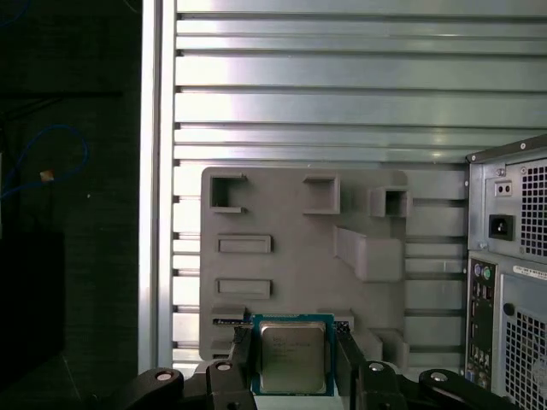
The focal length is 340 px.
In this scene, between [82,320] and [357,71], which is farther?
[82,320]

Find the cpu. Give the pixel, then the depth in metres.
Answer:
(292, 363), 0.150 metres

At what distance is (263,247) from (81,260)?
3.663 ft

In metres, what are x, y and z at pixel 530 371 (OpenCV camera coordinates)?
(0.205, 0.131, 0.268)

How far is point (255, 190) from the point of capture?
1.180 feet

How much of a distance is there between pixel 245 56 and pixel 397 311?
319 mm

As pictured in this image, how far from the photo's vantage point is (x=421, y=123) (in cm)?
36.3

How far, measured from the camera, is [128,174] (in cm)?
122.0

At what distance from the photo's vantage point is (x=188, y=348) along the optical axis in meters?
0.368

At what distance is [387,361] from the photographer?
0.338 meters

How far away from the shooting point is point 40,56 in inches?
48.03

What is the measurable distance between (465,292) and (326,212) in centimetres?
18.6

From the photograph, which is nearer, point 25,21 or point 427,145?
point 427,145

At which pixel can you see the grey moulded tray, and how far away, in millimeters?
(291,248), 358 millimeters

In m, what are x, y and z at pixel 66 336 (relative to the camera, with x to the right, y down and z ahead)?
(-0.754, 0.466, 1.215)

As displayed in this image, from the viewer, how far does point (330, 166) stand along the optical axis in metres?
0.365

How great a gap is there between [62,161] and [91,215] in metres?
0.226

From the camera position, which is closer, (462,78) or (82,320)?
(462,78)

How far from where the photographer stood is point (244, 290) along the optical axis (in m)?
0.350
